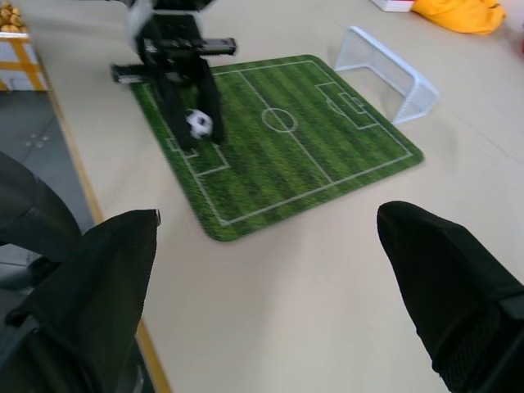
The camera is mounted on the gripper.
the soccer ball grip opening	1.9 cm
